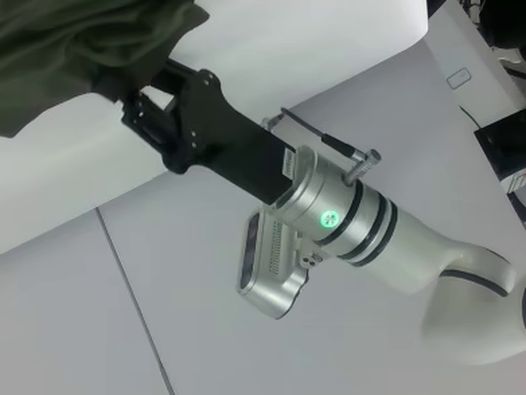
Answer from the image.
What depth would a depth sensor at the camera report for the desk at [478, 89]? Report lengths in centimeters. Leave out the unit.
179.7
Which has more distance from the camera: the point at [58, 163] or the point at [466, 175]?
point at [466, 175]
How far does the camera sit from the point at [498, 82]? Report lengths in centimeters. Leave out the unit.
179.2
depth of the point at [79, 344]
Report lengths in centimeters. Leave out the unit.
89.6
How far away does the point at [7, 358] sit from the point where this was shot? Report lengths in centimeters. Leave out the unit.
90.9
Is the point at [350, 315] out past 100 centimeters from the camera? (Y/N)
N
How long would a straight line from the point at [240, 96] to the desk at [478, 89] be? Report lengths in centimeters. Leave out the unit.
116.1
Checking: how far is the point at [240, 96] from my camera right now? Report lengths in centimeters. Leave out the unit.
75.8
